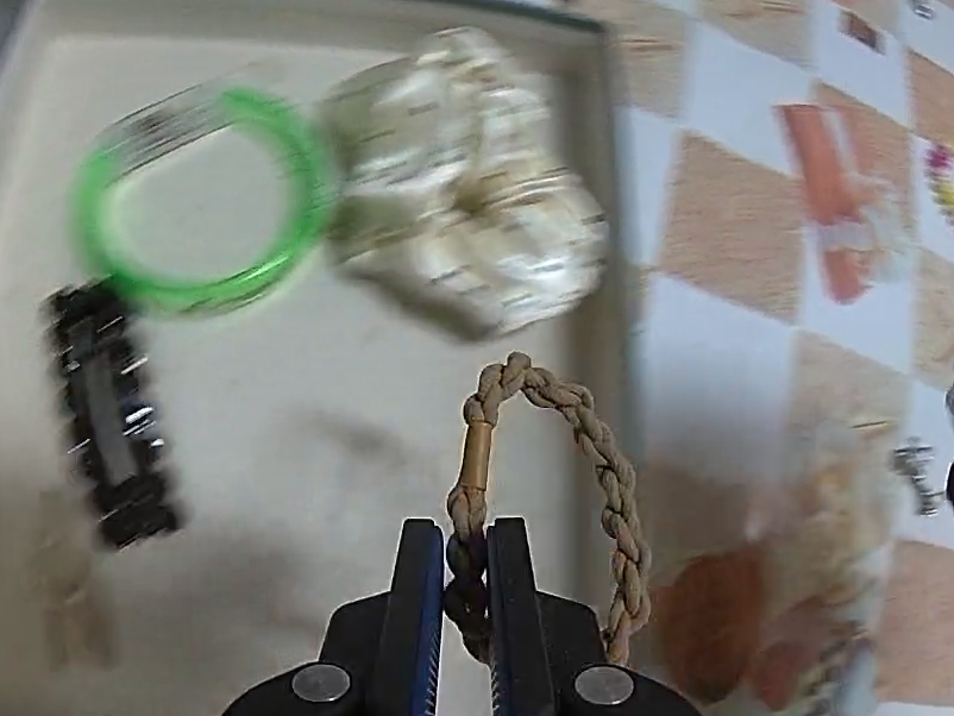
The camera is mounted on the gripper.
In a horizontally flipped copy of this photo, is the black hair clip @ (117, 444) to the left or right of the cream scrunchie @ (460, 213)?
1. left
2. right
2
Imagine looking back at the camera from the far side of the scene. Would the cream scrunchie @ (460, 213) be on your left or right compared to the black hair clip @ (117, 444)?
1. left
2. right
1
